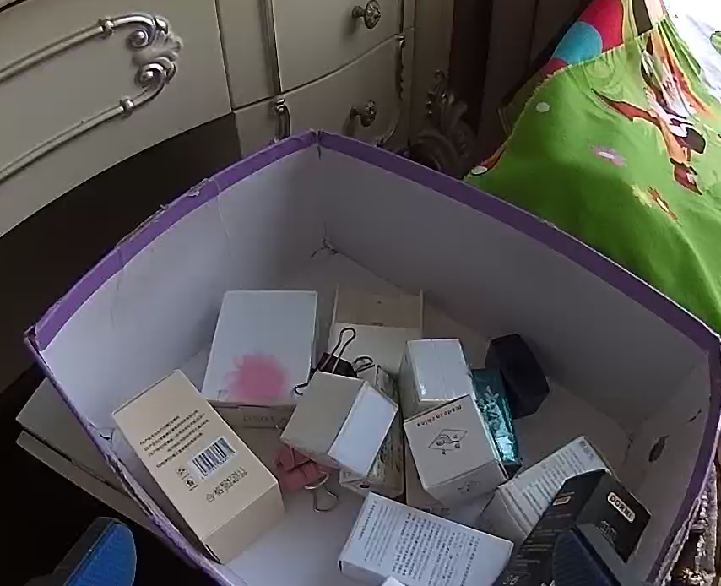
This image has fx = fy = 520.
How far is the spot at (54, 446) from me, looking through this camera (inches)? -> Approximately 12.3in.
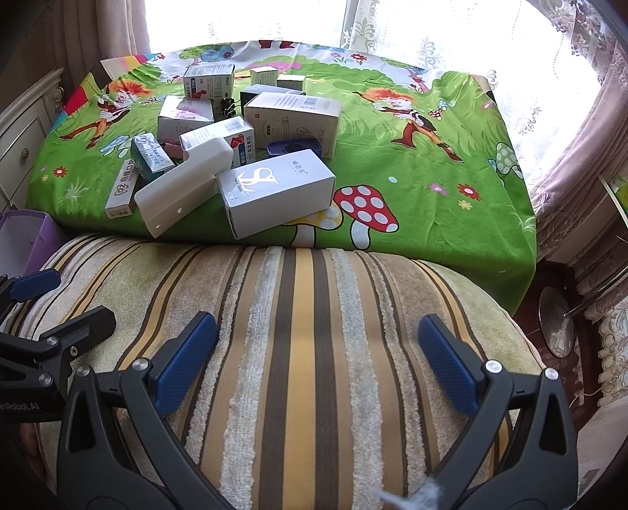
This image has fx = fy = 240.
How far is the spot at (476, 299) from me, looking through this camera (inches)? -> Approximately 5.5in.
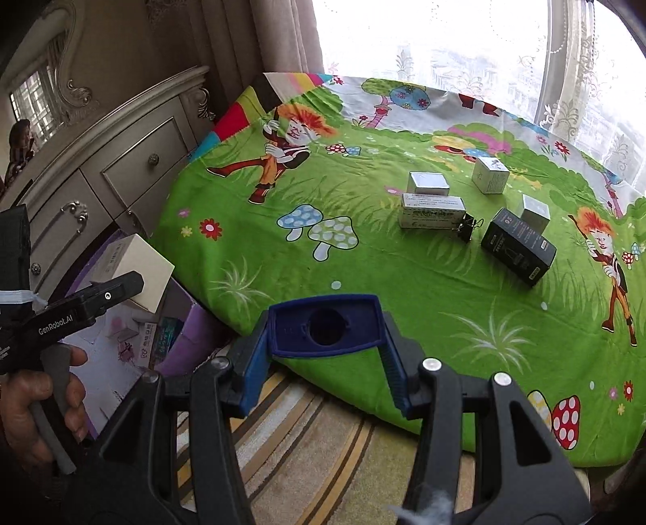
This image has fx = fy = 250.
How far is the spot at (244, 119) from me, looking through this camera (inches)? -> Approximately 14.8in.
